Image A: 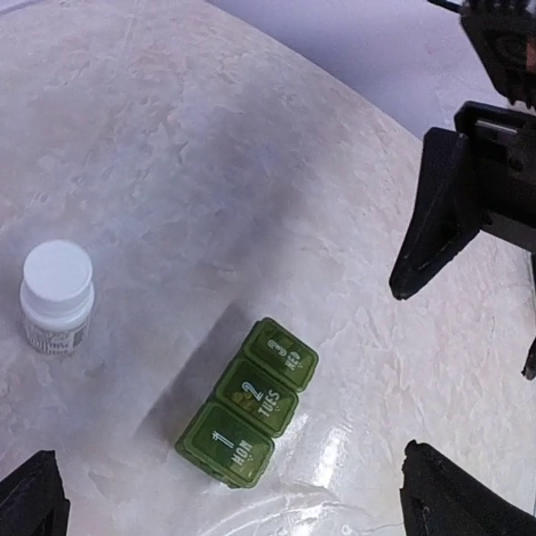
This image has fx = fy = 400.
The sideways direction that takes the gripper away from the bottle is right.
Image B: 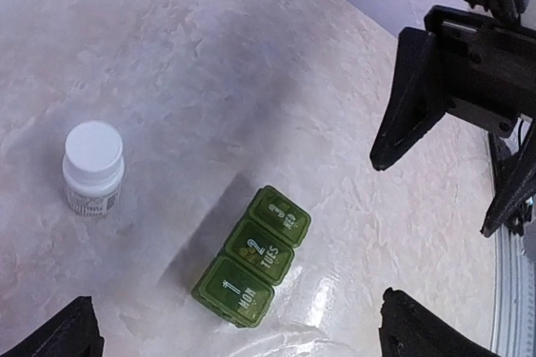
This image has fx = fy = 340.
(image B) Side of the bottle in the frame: left.
